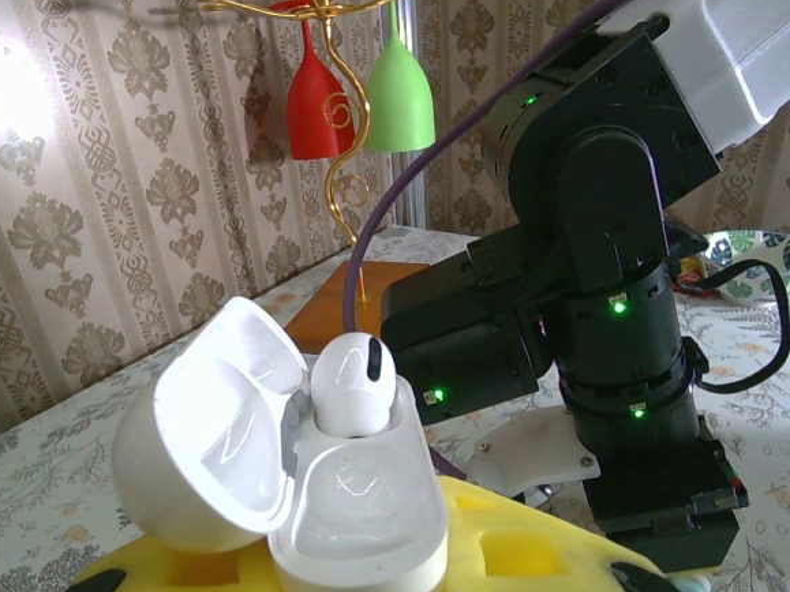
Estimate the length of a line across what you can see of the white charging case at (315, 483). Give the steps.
True size ≈ 4.2 cm
Edges: (159, 376), (444, 572)
Size in the image = √((444 - 159)² + (572 - 376)²) = 346 px
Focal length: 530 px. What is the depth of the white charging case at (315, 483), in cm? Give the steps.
Depth = focal length × true size / size in the image = 530 × 4.2 / 346 = 6.4 cm
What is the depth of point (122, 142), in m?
0.539
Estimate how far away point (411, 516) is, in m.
0.067
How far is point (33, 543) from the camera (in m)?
0.368
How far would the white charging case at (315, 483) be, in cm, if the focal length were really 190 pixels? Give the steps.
Depth = focal length × true size / size in the image = 190 × 4.2 / 346 = 2.3 cm
